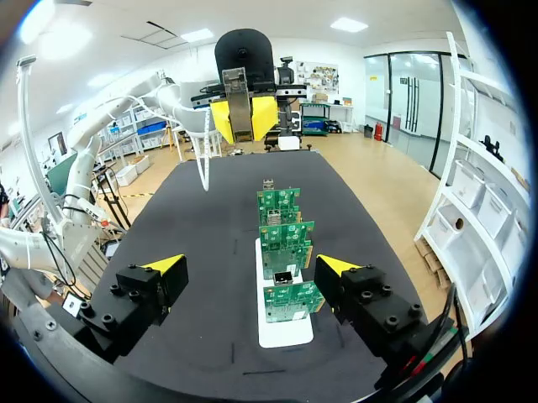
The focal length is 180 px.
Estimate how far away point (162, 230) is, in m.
0.416
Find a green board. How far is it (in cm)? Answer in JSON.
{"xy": [273, 201], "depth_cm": 26.9}
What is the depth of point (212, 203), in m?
0.504
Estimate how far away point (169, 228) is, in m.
0.423
